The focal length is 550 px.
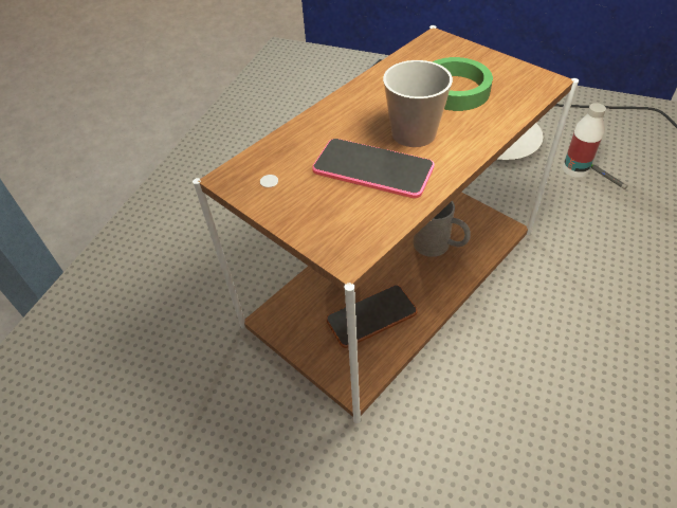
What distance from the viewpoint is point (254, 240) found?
3.511 feet

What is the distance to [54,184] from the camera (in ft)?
7.891

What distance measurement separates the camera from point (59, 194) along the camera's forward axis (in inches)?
93.05

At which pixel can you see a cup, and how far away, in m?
(414, 111), 0.666 m

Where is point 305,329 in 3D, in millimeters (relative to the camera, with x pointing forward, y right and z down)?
(915, -55, 125)

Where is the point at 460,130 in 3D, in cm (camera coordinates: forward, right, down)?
(73.6, 16.3, -16.4)

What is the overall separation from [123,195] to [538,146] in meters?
1.762

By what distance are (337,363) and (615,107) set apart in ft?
3.042

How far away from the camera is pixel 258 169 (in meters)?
0.703

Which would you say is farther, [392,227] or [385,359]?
[385,359]

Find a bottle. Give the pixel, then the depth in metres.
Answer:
(585, 142), 1.076 metres

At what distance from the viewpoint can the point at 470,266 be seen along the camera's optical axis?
984 millimetres

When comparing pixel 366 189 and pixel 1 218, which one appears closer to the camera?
pixel 366 189

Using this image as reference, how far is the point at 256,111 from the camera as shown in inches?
53.01

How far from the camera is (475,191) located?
3.709ft

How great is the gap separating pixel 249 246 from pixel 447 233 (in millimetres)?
375

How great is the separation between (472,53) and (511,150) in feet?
1.280

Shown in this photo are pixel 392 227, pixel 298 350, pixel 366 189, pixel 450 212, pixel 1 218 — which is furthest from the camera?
pixel 1 218

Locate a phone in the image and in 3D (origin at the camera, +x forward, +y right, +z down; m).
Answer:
[374,167], at (0.683, 0.045, -0.106)

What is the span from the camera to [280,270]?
3.342ft
